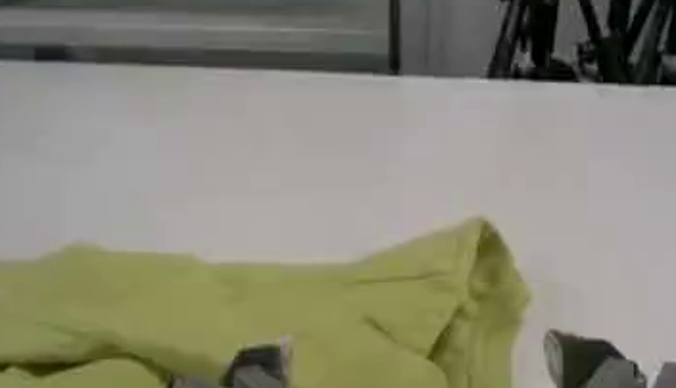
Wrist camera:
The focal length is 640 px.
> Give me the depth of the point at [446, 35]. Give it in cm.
It's roughly 159.4cm from the lens.
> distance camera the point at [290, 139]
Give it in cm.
Approximately 52.8cm.
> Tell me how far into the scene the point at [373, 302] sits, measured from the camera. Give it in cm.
The depth is 31.6cm.
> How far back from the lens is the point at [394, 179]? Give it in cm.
Maybe 45.2cm.
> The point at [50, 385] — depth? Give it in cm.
The depth is 27.6cm.
